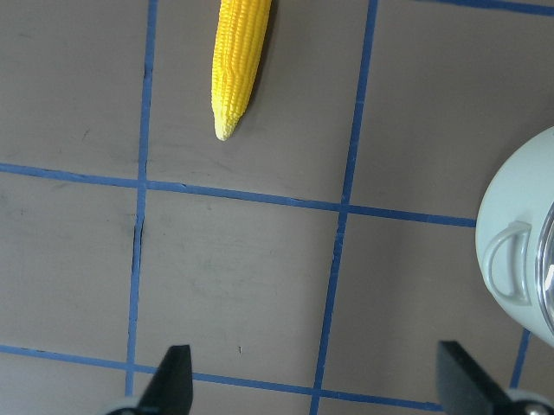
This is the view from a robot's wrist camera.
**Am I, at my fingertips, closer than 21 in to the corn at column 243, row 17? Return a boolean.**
True

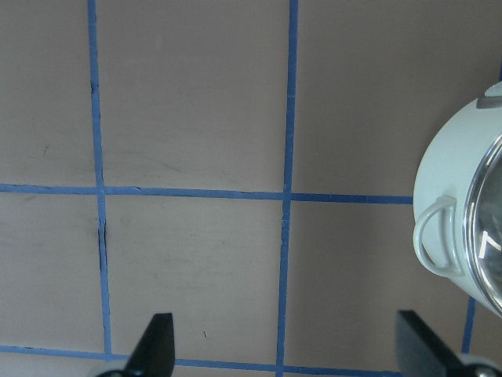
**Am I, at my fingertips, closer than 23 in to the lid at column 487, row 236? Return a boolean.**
True

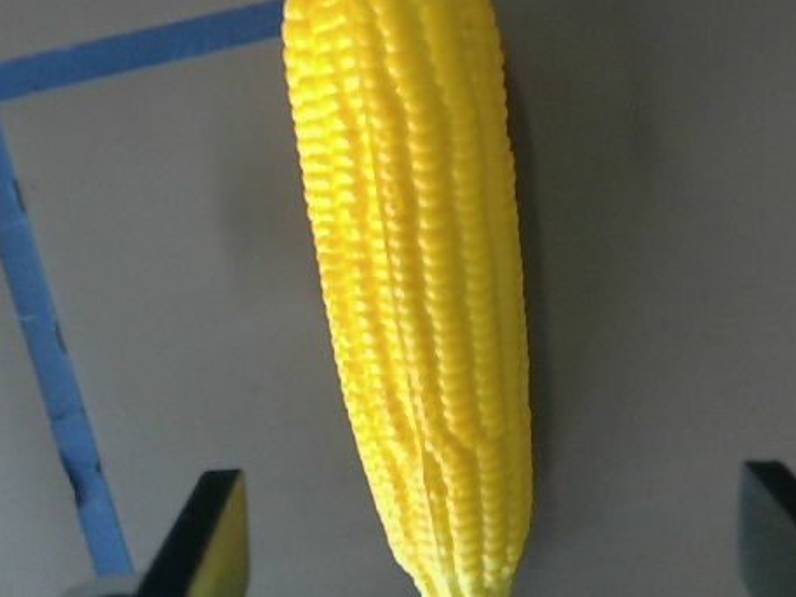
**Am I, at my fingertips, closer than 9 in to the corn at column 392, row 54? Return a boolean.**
True

